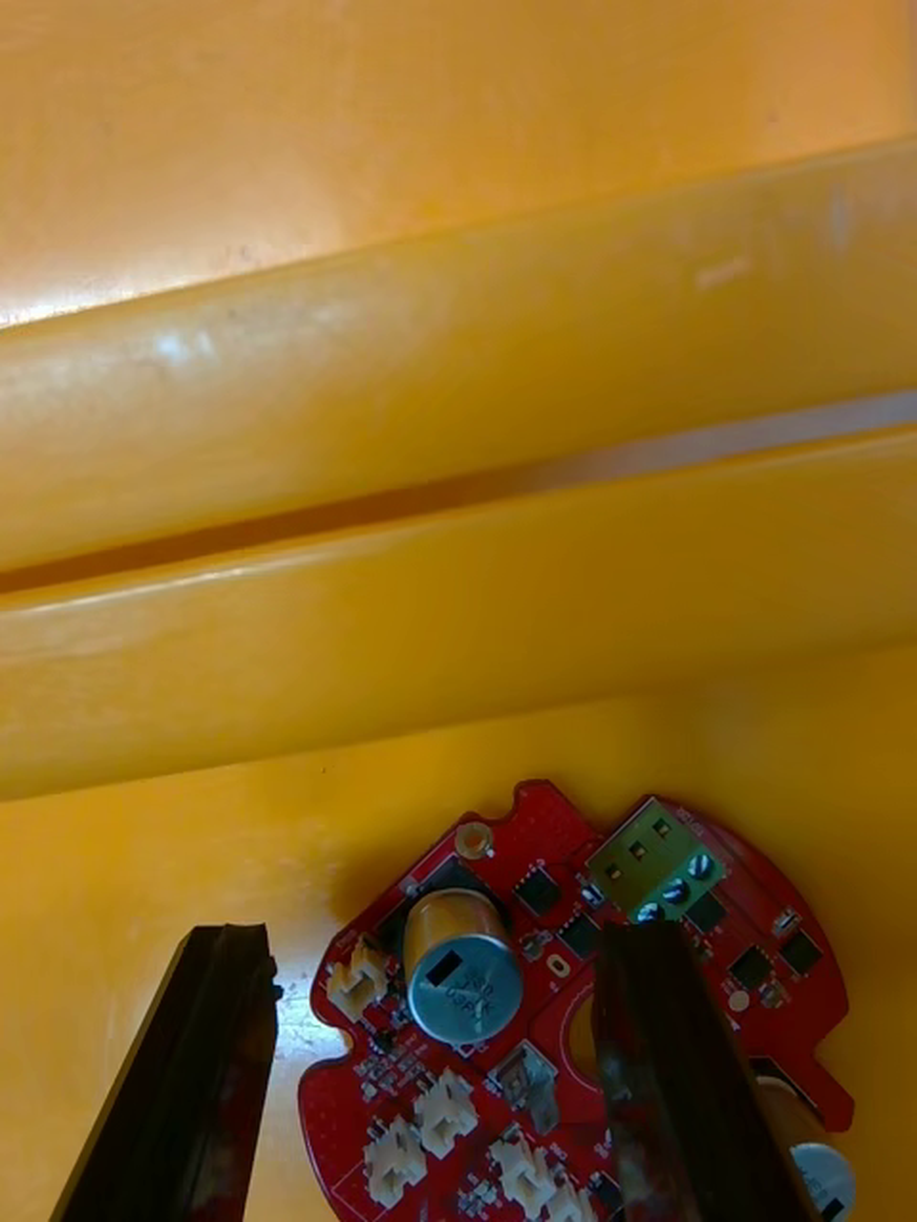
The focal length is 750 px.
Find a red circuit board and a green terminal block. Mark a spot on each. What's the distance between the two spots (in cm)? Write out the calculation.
Red circuit board: pixel (386, 1062), depth ≈ 11.8 cm
Green terminal block: pixel (654, 863), depth ≈ 11.2 cm
Difference in the image plane ≈ 5.3 cm
Depth difference = 11.8 - 11.2 = 0.6 cm
Total distance = sqrt(difference in the image plane^2 + depth difference^2) = sqrt(5.3^2 + 0.6^2) = 5.3 cm
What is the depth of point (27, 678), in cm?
5.3
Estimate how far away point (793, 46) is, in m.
0.102
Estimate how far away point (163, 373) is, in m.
0.048
